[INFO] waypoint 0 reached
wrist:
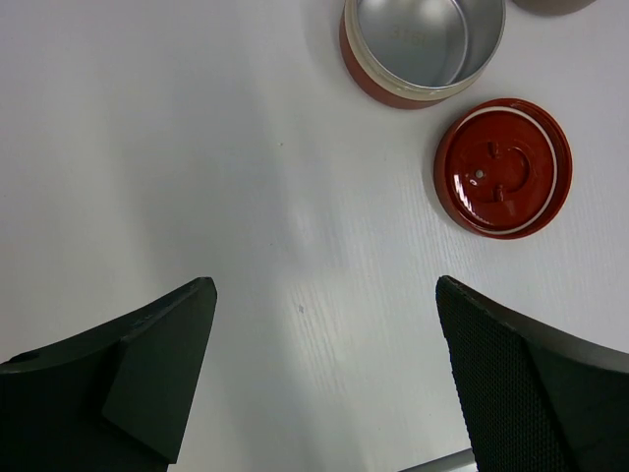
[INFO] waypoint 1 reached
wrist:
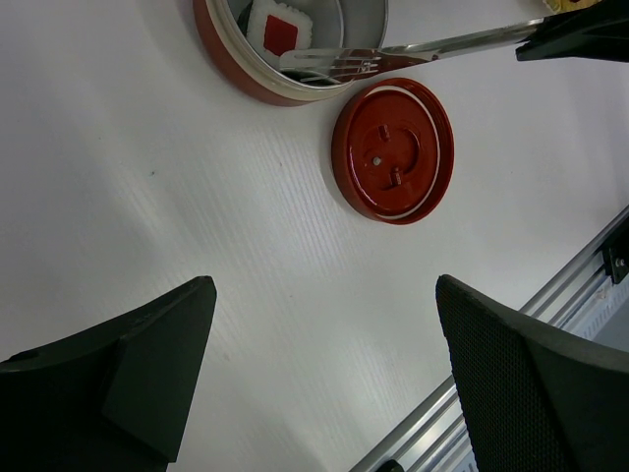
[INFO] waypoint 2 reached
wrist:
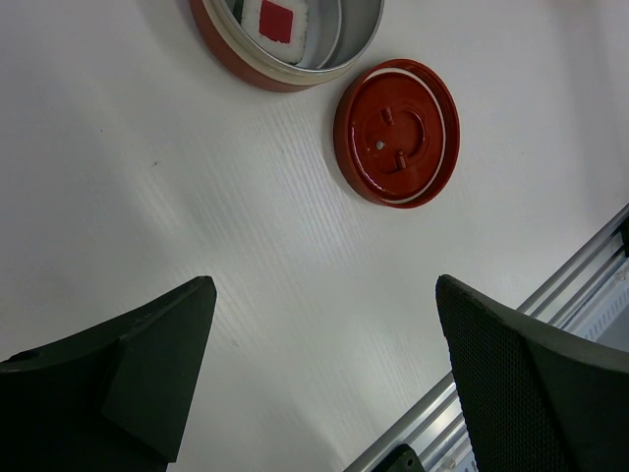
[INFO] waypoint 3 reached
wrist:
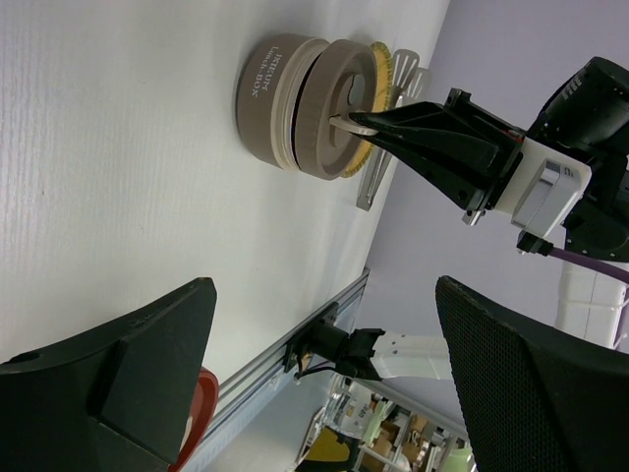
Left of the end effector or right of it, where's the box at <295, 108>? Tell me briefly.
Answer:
For the box at <295, 108>, it's left.
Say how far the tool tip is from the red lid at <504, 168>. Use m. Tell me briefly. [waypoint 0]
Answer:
About 0.250 meters straight-line.
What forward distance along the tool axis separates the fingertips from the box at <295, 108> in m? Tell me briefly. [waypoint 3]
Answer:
0.184 meters or so.
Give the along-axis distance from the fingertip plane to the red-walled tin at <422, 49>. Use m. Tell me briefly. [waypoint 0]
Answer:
About 0.239 meters along the axis.
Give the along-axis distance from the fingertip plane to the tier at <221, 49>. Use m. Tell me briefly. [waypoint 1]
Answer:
0.141 meters in the pointing direction.
